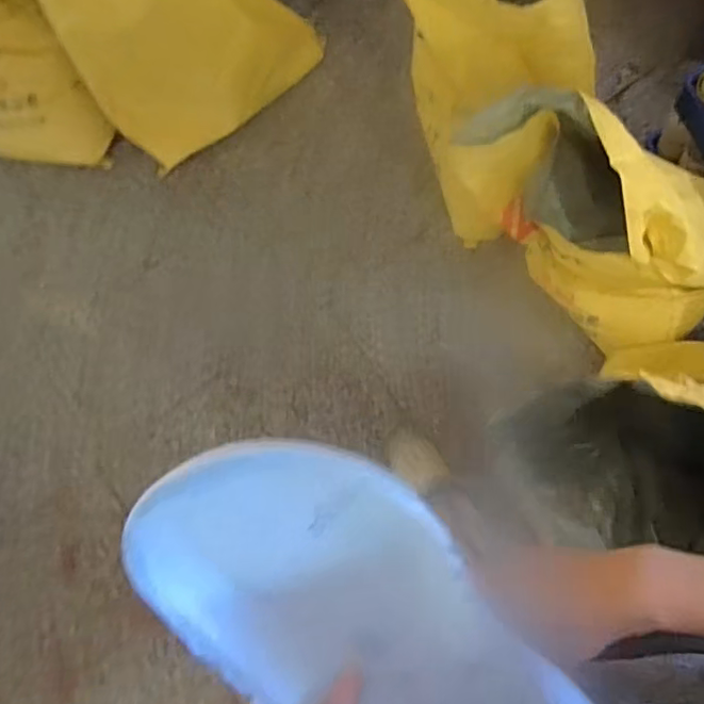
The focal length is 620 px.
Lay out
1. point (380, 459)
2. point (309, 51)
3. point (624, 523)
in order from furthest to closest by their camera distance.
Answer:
point (309, 51), point (380, 459), point (624, 523)

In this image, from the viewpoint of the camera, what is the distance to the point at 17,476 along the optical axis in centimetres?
151.2

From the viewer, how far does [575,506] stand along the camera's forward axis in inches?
31.49

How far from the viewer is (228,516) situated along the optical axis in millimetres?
342

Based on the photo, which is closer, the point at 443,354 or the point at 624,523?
the point at 624,523

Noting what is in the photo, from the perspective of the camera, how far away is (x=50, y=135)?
5.007 ft

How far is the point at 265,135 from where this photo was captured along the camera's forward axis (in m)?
1.415

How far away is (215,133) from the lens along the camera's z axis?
1.411 meters

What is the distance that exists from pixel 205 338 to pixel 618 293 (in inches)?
34.21

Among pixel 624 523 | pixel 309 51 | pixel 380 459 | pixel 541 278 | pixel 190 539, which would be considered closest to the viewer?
pixel 190 539

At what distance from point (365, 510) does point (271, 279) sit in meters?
1.089

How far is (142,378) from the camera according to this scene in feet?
4.713

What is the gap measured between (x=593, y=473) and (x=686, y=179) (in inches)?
16.42

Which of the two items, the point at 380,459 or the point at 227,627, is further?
the point at 380,459

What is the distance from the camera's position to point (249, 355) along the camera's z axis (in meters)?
1.380

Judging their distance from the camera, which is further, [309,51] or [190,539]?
[309,51]

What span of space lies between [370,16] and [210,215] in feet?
1.936

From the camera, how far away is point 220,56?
1.308 metres

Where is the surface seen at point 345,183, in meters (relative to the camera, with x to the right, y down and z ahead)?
(-0.007, -0.376, 1.362)

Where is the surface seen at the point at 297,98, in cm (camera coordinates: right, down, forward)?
(-11.6, -58.3, 141.2)

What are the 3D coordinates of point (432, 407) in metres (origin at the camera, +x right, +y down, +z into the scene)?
(0.173, 0.110, 1.270)

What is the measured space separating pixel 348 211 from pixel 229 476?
3.589 feet

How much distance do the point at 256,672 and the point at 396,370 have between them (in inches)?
37.92
